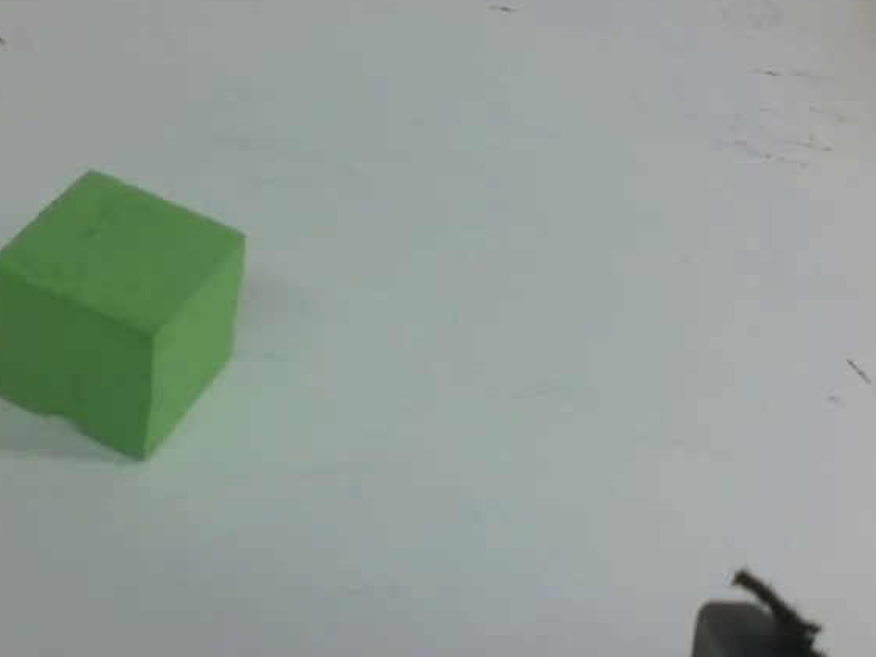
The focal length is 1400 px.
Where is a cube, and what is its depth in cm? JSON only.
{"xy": [109, 285], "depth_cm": 25.0}
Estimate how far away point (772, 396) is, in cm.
31.3
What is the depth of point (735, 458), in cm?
29.7
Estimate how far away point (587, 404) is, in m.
0.301
